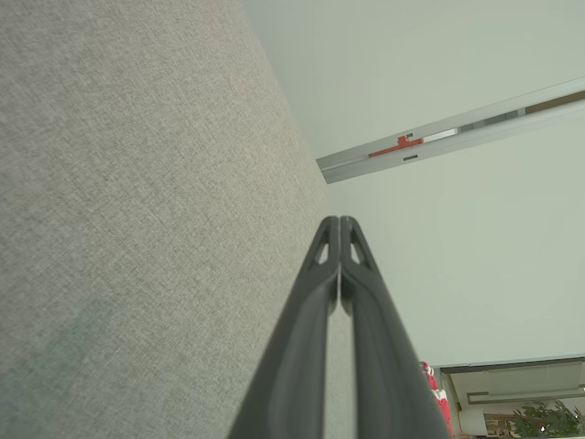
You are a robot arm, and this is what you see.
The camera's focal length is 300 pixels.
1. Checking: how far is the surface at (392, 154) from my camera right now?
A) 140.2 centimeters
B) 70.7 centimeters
B)
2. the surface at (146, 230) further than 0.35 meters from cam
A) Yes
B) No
B)
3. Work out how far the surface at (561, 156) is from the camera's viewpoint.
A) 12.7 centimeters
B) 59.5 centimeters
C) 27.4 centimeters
B)
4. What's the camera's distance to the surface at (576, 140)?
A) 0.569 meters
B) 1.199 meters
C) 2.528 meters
A)
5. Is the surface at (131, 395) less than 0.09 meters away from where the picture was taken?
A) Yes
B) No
B)
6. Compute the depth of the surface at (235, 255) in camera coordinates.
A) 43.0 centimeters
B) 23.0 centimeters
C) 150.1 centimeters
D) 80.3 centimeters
B)
